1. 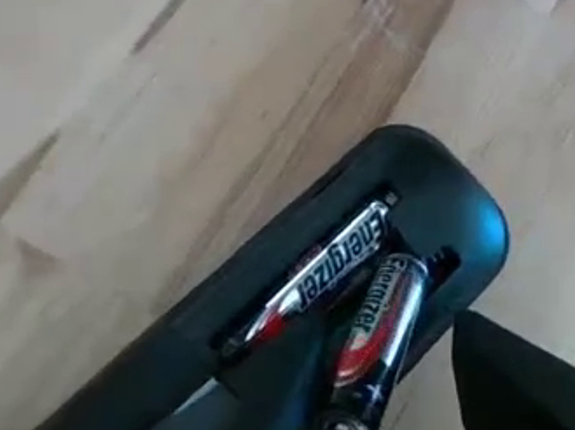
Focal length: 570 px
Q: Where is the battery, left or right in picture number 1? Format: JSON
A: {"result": "right"}
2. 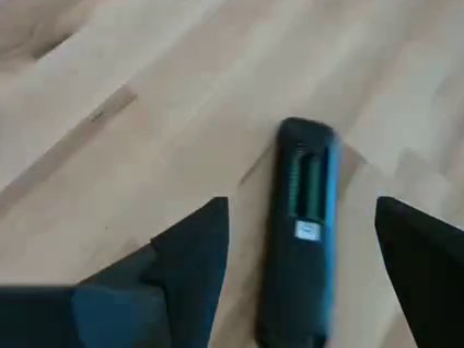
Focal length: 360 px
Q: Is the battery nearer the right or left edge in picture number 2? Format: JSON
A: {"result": "right"}
